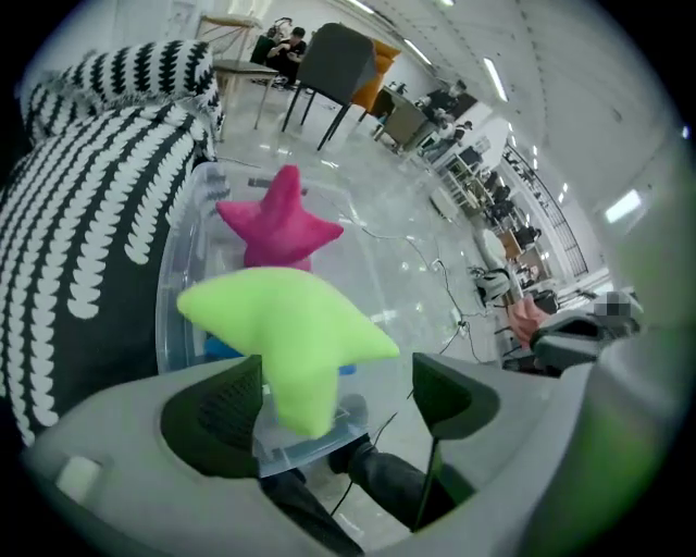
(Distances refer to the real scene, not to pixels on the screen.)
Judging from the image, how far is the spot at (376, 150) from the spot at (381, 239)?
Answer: ~1624 mm.
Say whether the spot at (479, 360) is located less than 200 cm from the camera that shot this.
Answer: Yep.
